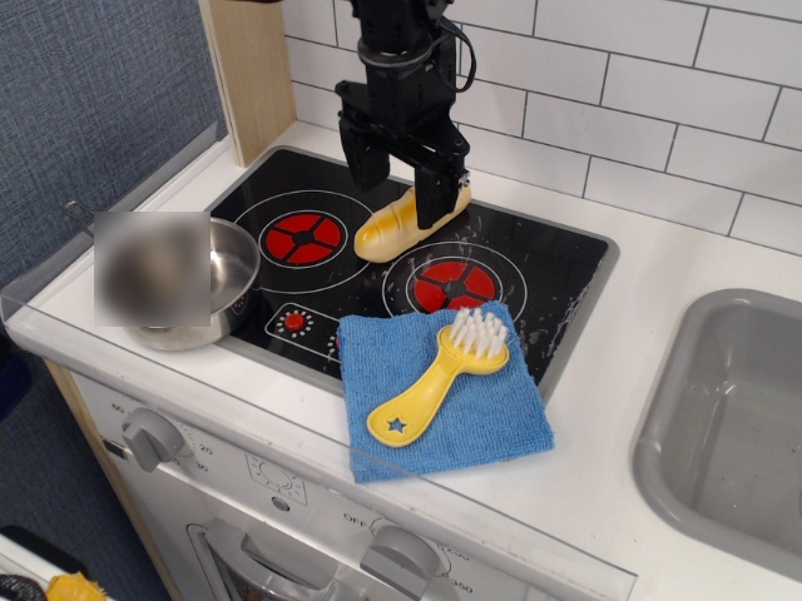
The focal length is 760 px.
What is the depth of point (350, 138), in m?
0.466
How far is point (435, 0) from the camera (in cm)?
39.0
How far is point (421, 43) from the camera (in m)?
0.404
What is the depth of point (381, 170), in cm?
49.9
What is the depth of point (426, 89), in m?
0.424
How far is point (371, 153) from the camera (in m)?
0.484
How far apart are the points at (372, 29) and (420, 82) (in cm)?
4.0
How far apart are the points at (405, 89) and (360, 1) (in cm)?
5.1
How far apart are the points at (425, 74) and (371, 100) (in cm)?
3.5
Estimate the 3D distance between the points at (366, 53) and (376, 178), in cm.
11.1
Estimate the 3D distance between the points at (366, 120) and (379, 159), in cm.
3.1
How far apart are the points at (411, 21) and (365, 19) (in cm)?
2.4
